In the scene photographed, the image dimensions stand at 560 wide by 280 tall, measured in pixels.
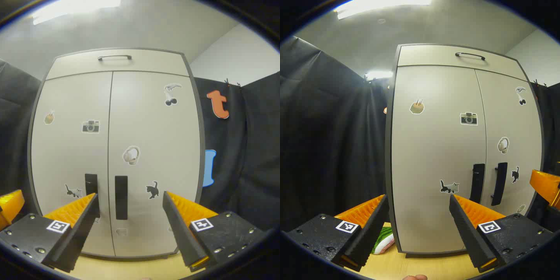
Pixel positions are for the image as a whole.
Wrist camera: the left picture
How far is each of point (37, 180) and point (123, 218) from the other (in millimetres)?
281

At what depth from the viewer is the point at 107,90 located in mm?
303

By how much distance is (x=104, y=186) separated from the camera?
274 millimetres

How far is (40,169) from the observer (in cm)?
26.0

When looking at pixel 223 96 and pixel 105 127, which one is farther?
pixel 223 96

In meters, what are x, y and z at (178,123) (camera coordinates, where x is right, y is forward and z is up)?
(0.101, 0.307, 0.048)

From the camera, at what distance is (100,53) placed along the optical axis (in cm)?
32.4

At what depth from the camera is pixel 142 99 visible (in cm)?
30.8

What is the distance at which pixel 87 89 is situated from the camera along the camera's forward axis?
30.0 centimetres

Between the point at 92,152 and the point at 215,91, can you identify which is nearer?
the point at 92,152

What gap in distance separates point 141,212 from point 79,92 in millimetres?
409

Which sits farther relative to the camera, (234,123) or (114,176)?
(234,123)

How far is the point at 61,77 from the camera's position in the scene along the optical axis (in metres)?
0.302

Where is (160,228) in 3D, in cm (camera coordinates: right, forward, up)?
(6.6, 27.6, -29.3)

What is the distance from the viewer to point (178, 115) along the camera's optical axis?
30.9cm

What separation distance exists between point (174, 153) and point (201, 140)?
87 millimetres

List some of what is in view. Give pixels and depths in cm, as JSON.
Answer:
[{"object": "shoe cabinet", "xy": [114, 155], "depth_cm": 28.4}]

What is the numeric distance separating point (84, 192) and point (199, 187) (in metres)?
0.305
